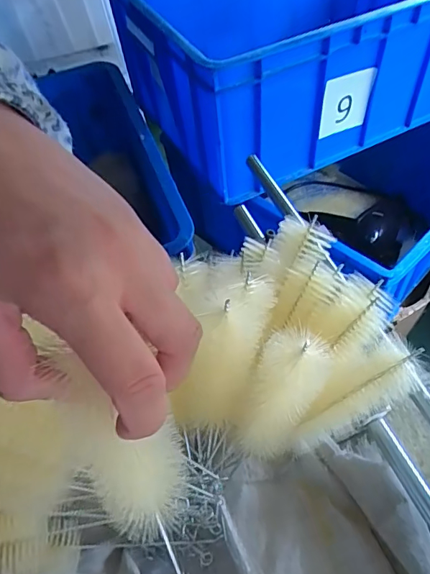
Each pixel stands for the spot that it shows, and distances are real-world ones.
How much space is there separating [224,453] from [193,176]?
60.9 cm

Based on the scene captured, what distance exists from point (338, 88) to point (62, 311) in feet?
2.360

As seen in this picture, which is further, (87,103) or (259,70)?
(87,103)

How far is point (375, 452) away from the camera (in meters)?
0.426

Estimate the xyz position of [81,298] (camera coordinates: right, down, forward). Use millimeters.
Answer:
(-38, 4, 136)

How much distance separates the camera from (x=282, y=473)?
433 millimetres

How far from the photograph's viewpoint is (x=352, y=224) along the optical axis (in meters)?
1.013

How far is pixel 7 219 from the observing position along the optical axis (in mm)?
140

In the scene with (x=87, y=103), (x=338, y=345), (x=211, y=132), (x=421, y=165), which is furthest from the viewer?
(x=421, y=165)

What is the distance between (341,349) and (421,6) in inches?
25.33

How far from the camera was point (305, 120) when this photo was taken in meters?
0.748

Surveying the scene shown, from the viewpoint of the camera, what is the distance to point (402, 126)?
0.863 m

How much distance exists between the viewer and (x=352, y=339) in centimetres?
32.7

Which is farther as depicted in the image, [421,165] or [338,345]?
[421,165]

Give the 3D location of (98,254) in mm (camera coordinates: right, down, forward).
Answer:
(-35, -10, 144)

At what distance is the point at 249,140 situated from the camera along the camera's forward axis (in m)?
0.719

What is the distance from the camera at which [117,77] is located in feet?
2.472

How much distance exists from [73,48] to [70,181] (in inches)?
63.67

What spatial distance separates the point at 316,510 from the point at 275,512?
39 mm

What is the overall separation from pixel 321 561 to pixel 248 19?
3.803 feet

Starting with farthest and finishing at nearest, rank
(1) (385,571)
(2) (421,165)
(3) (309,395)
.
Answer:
1. (2) (421,165)
2. (1) (385,571)
3. (3) (309,395)

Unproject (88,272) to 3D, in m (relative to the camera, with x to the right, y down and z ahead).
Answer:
(-0.037, -0.004, 0.139)

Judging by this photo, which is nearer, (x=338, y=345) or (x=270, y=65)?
(x=338, y=345)
